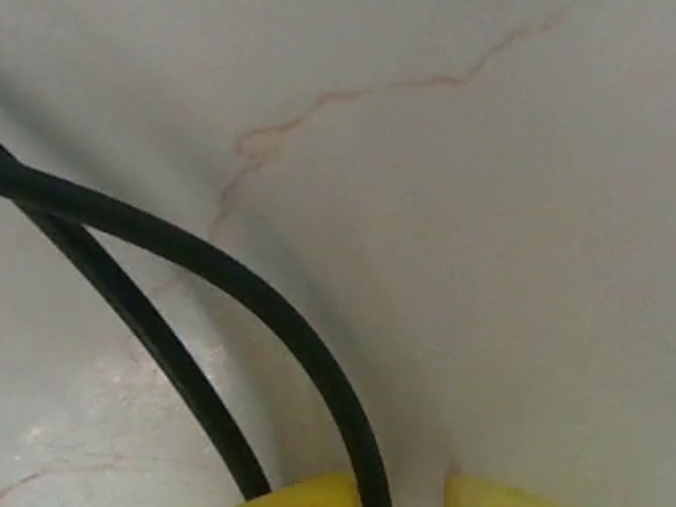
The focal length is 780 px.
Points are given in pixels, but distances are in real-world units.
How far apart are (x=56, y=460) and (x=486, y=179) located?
2.44 inches

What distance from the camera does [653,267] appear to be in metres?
0.076

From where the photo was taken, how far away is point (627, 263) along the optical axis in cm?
7.6

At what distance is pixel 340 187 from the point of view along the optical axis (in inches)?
3.02

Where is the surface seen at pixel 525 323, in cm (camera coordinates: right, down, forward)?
(2.0, 0.7, 8.0)

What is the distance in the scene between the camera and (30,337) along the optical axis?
0.090 meters

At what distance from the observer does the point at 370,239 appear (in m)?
0.079

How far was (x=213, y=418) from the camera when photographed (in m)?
0.086

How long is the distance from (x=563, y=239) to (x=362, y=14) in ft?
0.095

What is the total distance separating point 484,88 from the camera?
0.071 m

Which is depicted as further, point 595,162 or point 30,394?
point 30,394

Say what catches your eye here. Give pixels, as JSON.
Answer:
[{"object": "black cable", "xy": [140, 233]}]

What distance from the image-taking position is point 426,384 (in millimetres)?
85

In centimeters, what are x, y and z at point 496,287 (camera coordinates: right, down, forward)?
(1.6, 0.3, 7.9)

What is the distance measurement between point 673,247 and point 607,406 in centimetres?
2.0

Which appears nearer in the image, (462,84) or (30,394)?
(462,84)
